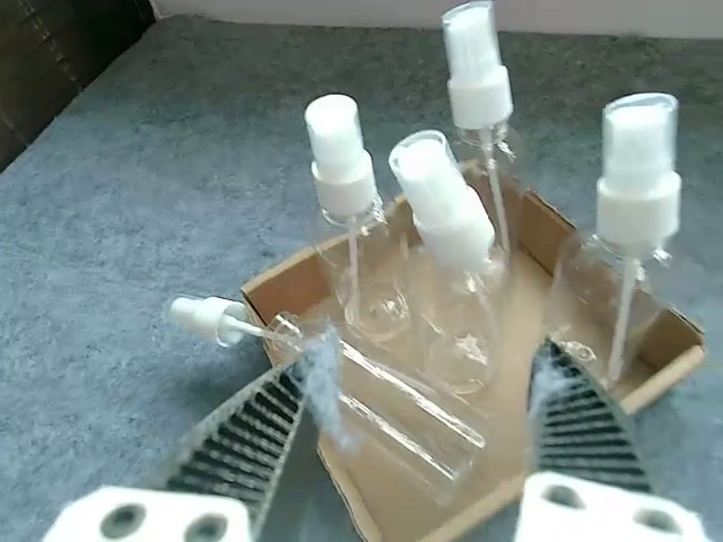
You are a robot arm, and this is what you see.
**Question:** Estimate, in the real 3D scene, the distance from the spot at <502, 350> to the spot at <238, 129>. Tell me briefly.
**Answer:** approx 26.5 cm

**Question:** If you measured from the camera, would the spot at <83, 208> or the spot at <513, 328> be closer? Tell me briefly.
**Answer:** Looks like the spot at <513, 328>.

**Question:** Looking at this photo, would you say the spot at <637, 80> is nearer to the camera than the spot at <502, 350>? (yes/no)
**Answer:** No

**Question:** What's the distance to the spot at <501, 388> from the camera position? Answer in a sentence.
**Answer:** That's 24.6 cm.

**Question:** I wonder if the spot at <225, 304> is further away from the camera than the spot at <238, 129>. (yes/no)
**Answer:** No

